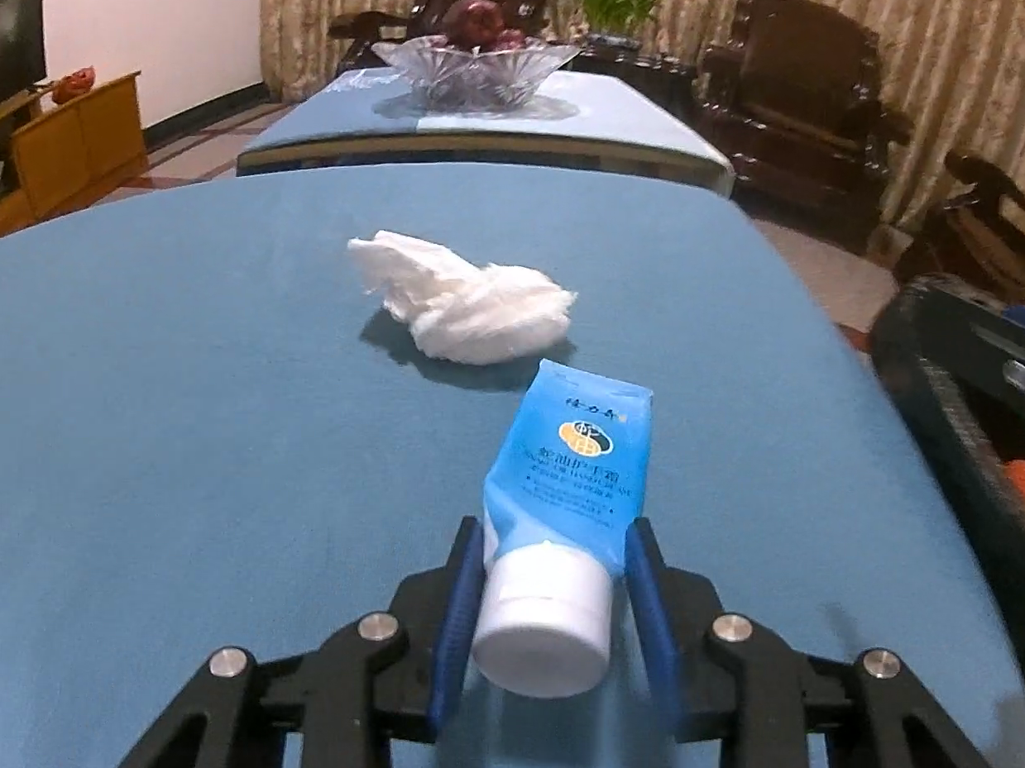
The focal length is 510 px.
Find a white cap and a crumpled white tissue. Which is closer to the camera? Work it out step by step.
White cap: pixel (544, 620), depth ≈ 8.9 cm
Crumpled white tissue: pixel (469, 299), depth ≈ 20.4 cm
Compare the depths: 8.9 < 20.4
Closer to the camera: white cap
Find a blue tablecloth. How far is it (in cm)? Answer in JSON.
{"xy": [138, 407], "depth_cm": 18.0}
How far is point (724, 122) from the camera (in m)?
1.592
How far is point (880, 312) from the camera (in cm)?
28.5
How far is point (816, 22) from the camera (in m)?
1.616
